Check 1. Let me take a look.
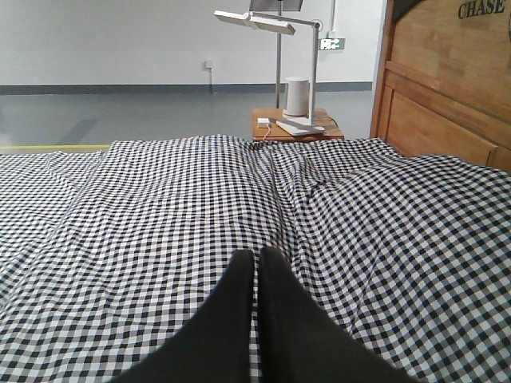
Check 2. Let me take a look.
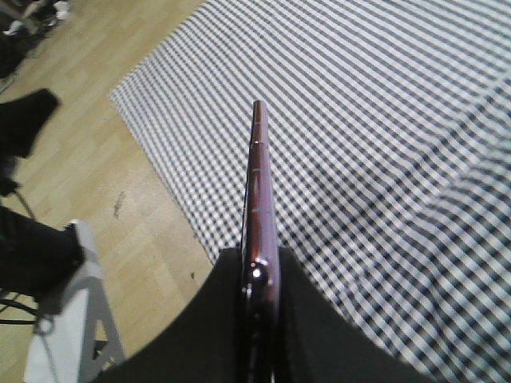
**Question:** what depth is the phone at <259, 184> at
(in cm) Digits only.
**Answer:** 14.3

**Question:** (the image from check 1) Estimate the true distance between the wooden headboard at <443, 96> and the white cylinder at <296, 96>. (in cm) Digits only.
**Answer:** 88.8

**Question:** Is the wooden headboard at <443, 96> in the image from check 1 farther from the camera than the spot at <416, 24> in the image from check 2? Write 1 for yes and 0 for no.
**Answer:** 1

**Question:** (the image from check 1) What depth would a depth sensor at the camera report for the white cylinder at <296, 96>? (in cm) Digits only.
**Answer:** 196.5

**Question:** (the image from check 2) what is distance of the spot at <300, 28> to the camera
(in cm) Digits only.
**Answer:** 101.7

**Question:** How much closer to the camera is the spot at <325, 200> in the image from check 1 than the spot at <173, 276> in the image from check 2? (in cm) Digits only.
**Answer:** 46.8

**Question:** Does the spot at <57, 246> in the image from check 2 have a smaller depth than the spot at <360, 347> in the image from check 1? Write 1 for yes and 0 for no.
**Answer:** 0

